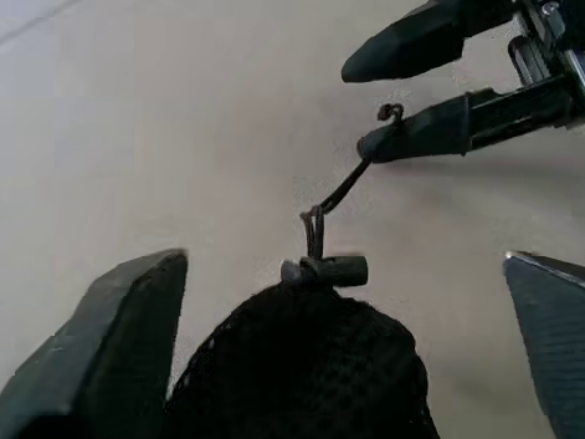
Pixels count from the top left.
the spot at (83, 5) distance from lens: 243 millimetres
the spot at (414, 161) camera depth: 211 millimetres
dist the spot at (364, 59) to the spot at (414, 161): 47 millimetres
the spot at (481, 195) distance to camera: 204 millimetres
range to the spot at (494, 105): 177 millimetres
